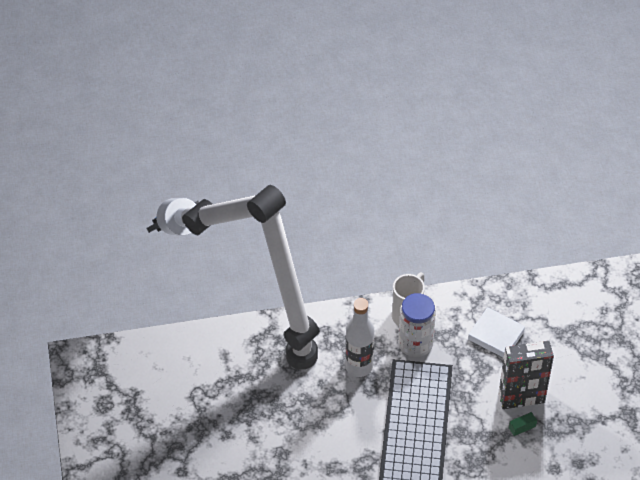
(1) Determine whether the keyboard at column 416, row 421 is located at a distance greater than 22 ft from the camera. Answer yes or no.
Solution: No.
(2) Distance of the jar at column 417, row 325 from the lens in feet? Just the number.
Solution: 12.2
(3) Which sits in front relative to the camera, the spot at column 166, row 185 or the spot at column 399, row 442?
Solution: spot at column 399, row 442
